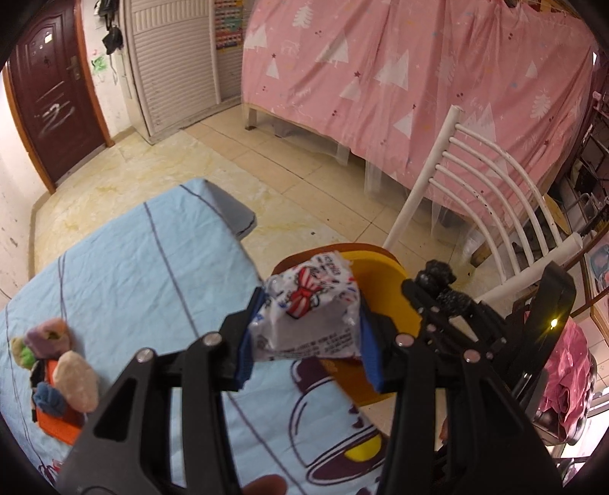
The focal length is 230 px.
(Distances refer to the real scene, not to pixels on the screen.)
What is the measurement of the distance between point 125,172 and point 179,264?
1840 mm

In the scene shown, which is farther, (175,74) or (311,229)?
(175,74)

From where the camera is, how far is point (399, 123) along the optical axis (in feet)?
3.288

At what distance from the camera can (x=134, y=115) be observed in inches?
57.00

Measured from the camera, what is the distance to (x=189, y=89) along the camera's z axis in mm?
1526

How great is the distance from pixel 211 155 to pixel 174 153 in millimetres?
347

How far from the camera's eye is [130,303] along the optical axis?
176 mm

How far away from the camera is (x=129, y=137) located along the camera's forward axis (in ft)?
5.522

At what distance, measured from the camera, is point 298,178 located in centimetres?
141.3

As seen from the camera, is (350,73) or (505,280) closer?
(505,280)

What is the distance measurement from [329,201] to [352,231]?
0.762 ft

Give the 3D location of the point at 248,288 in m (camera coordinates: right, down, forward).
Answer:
(-0.053, 0.043, 0.202)

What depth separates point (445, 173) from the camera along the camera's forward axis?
0.419 m

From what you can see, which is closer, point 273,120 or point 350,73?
point 350,73

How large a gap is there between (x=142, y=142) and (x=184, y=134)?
1.473ft

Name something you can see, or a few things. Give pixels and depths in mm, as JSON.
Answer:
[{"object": "light blue cloth", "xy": [133, 267], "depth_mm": 198}, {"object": "crumpled white snack wrapper", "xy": [310, 308], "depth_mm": 91}, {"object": "pink curtain", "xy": [400, 76], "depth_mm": 879}, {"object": "yellow bin", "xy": [385, 289], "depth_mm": 390}]

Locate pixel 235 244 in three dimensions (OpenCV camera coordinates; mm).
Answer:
(-73, 4, 228)

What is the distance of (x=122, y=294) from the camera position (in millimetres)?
179
